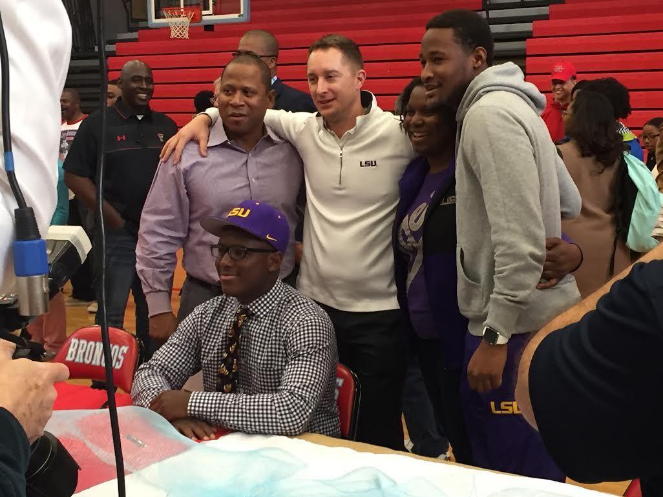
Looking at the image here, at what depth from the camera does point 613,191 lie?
2875mm

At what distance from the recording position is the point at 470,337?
208cm

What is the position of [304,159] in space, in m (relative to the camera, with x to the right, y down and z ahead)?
(-0.11, -0.34, 2.67)

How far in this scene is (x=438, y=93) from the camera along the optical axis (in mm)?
2188

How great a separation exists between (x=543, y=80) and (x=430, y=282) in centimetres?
683

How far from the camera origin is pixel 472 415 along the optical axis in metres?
2.10

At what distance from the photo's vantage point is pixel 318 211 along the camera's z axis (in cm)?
260

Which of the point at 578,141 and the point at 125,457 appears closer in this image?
the point at 125,457

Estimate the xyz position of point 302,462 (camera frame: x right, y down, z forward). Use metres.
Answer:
(-0.07, 0.50, 1.61)

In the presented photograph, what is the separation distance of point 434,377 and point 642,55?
23.8 ft

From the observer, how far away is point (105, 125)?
87 cm

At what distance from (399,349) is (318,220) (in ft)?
1.86

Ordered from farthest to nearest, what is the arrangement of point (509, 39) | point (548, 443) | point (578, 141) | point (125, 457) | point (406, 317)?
point (509, 39) > point (578, 141) > point (406, 317) > point (125, 457) > point (548, 443)

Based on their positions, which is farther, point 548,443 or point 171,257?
point 171,257

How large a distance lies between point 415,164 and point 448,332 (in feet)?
2.06

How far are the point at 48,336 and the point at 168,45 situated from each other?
23.5 ft

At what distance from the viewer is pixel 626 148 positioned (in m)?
2.96

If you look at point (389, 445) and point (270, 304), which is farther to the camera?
point (389, 445)

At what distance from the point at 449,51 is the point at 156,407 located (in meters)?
1.38

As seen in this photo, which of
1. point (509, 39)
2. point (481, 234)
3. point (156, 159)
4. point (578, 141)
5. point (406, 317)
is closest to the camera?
point (481, 234)

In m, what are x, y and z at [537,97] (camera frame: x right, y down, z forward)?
(0.61, -0.45, 2.05)

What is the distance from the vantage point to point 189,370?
2.30 meters

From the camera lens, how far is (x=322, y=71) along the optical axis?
261cm
